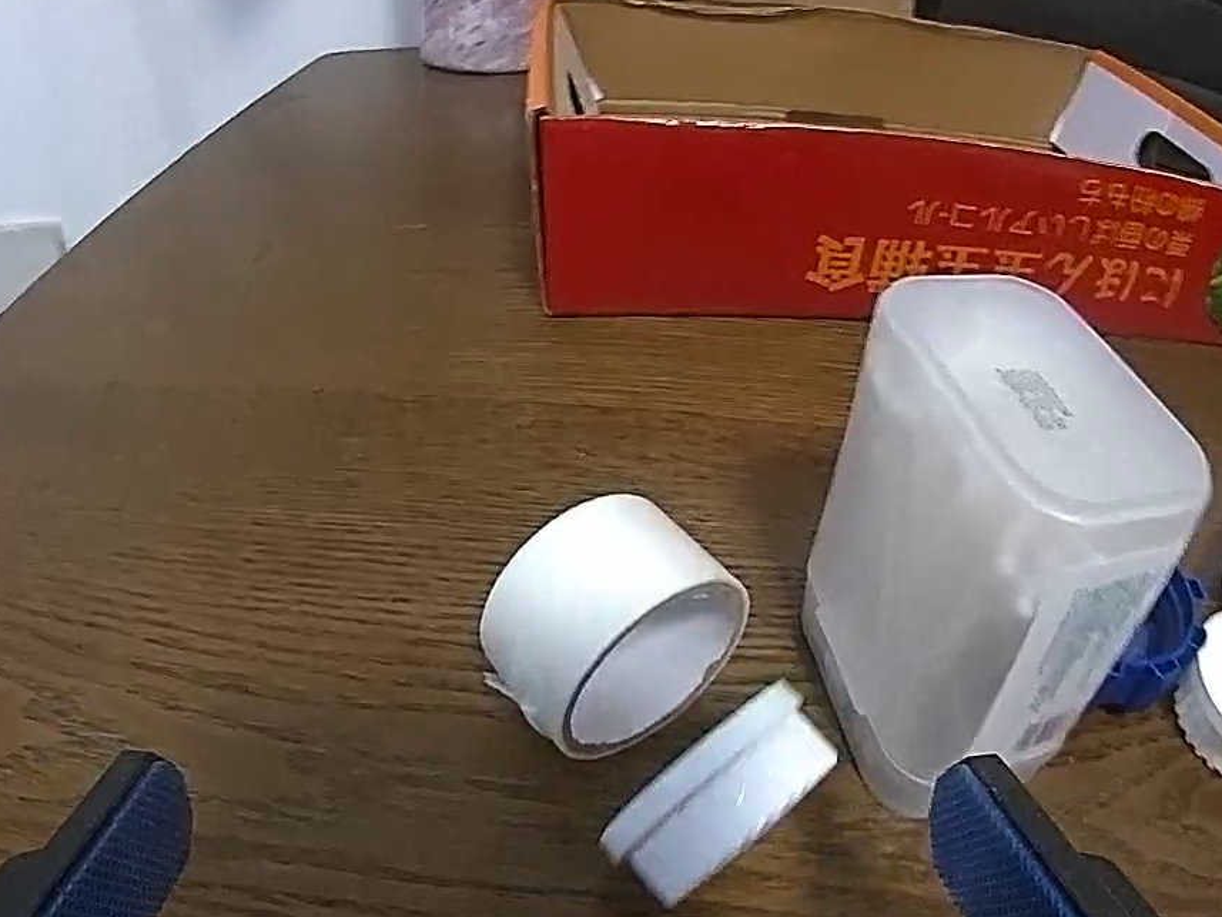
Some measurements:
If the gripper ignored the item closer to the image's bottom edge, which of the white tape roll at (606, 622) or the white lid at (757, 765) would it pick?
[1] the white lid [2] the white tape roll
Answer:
2
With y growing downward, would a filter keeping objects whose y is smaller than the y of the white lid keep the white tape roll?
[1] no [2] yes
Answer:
2
